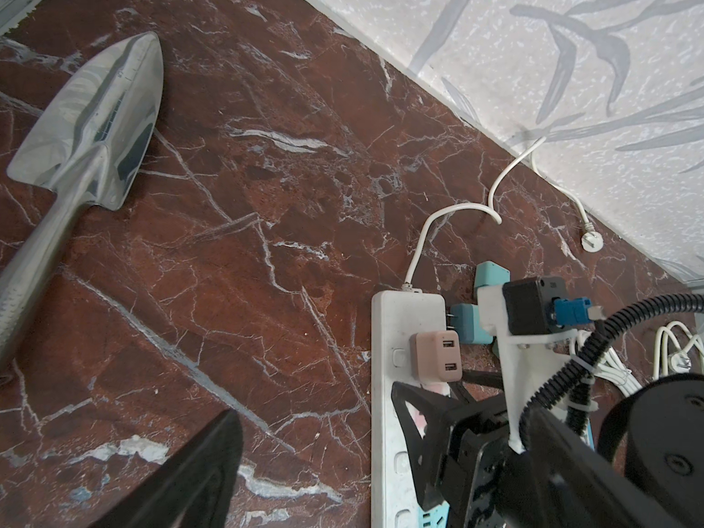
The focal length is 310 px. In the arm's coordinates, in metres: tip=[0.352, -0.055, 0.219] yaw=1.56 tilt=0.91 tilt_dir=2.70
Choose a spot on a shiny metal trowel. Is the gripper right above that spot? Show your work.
Shiny metal trowel: at (78, 156)
Spot straight below the gripper: (272, 386)
Error right in the image ≈ -0.163 m
Error up in the image ≈ 0.158 m
Image right, in the arm's axes = (cos(yaw), sin(yaw)) = (cos(1.56), sin(1.56)) = (0.011, 1.000)
Image up, in the arm's axes = (-sin(yaw), cos(yaw)) = (-1.000, 0.011)
Move = error right * image right + error up * image up = -0.163 * (0.011, 1.000) + 0.158 * (-1.000, 0.011) = (-0.160, -0.161) m
Target = tip + move = (0.352, -0.055) + (-0.160, -0.161) = (0.192, -0.216) m
Length of the move = sqrt((-0.160)^2 + (-0.161)^2) = 0.227 m
Lined up (within 0.02 m)? 0.227 >= 0.02, so no
